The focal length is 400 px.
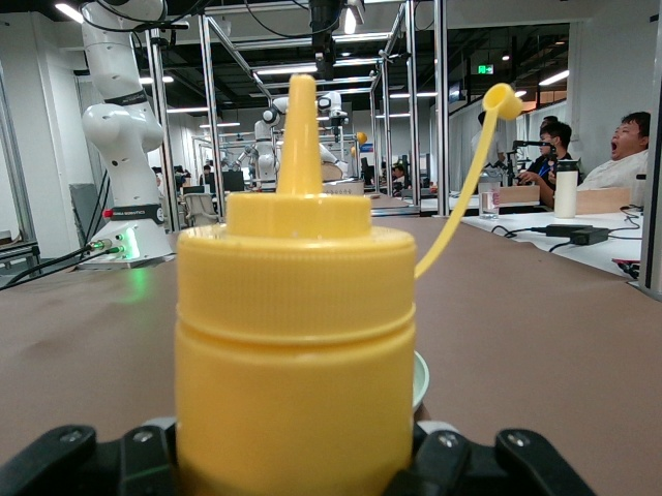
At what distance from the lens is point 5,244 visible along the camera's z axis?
5.388ft

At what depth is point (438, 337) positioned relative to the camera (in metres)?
0.455

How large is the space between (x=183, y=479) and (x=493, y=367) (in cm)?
34.6

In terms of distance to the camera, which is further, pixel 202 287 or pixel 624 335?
pixel 624 335

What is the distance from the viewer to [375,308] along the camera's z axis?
0.079 metres

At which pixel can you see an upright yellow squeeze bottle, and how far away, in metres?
[295,311], 0.074 metres

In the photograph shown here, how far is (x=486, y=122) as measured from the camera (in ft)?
0.539

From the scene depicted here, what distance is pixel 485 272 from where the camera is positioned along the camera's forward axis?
0.738 meters

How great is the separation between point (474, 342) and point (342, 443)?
1.294 feet

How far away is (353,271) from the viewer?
2.98 inches

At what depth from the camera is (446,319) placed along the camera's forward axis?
1.672ft

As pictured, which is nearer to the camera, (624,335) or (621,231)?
(624,335)

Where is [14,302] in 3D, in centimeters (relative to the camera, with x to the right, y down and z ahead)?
(-57.5, 9.5, 71.5)

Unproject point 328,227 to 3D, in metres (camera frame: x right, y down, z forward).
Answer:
(-0.001, -0.005, 0.083)

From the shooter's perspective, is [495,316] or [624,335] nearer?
[624,335]

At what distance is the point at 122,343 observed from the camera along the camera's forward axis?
1.612ft

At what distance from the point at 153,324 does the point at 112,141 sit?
59.0 cm

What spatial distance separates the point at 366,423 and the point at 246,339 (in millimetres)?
30
